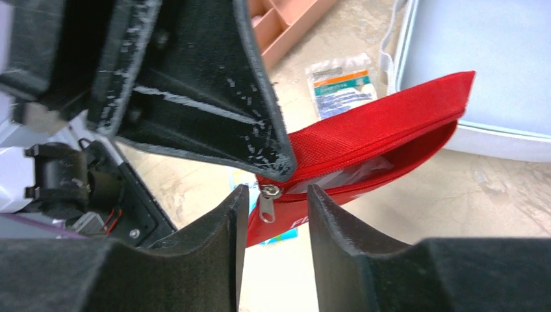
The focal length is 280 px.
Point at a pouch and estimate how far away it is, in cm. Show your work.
Position in the image: (383, 123)
Edge pixels: (258, 196), (468, 97)
Span in the image = √((468 - 258)² + (196 - 97)²) = 232 px
Real span ≈ 13.6 cm
Depth = focal length · real span / span in the image = 280 · 13.6 / 232 = 16.4 cm
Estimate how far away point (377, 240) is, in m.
0.075
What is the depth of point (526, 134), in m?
0.282
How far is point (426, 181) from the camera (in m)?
0.368
